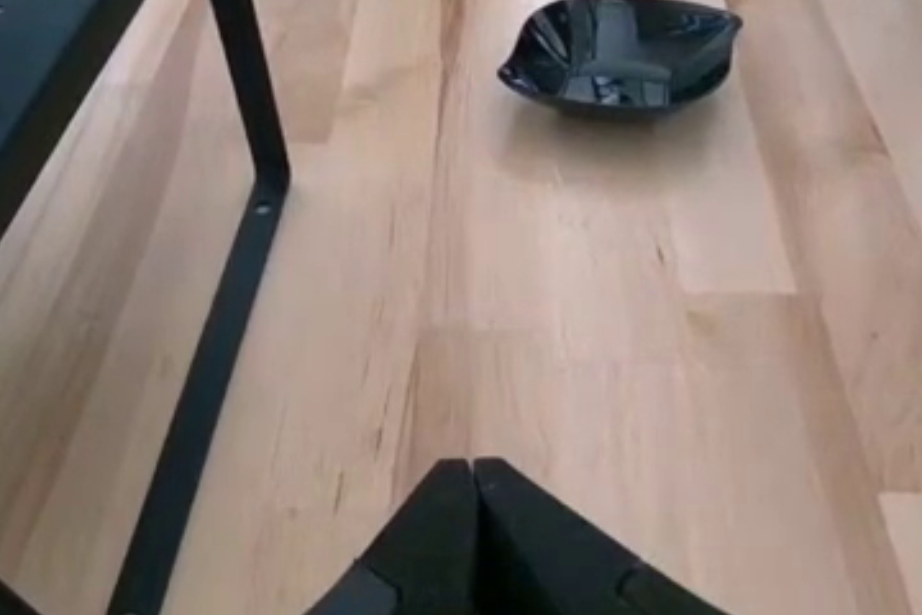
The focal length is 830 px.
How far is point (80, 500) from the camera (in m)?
0.262
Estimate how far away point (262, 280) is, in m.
0.317
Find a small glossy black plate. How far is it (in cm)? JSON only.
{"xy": [618, 55], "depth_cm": 36.0}
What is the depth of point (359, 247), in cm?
32.4
